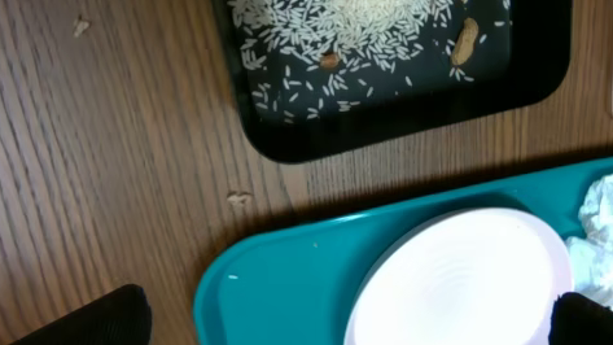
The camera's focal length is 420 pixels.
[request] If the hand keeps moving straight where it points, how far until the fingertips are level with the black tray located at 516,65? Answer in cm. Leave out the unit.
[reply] 19.8
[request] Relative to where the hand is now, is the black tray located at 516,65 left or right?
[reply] right
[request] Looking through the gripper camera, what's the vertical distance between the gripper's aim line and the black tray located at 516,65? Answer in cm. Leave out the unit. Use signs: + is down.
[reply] -0.8
